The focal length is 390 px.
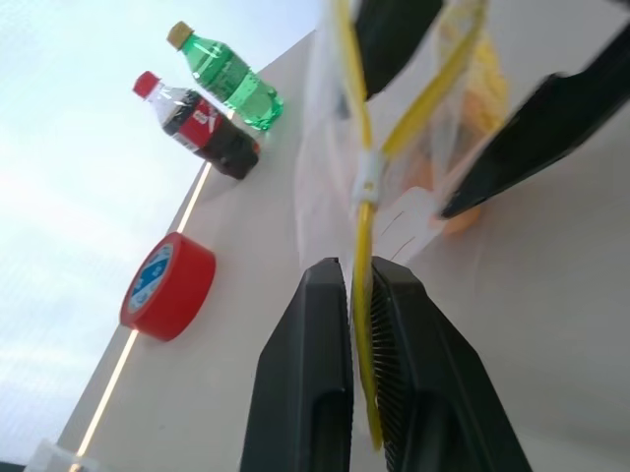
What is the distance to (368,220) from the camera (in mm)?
86

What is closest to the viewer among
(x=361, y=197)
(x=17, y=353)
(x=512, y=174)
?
(x=361, y=197)

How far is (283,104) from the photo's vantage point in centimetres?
54.0

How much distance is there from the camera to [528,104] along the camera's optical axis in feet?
0.370

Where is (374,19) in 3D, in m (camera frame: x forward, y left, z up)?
(0.115, -0.018, 0.065)

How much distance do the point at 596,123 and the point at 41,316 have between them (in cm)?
76.7

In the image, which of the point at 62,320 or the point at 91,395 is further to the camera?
the point at 62,320

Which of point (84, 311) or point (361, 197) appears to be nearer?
point (361, 197)

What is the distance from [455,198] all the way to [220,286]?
302 millimetres

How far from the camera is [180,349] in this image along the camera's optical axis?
0.373 metres

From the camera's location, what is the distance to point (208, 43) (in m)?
0.464

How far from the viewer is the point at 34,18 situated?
2.105ft

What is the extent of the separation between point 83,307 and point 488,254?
27.31 inches

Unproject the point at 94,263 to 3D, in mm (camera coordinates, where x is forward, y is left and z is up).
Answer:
(686, 393, -46)

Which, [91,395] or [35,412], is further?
[35,412]

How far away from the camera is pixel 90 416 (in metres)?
0.445

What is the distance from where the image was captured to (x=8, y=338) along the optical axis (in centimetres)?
60.7

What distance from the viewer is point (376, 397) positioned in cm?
7.4

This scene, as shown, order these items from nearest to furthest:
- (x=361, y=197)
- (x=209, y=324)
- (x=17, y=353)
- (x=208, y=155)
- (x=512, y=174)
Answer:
1. (x=361, y=197)
2. (x=512, y=174)
3. (x=209, y=324)
4. (x=208, y=155)
5. (x=17, y=353)

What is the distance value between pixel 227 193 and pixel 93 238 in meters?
0.336

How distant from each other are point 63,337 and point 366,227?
73.5 cm

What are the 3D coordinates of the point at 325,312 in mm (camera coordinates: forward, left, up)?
(69, -2, -13)
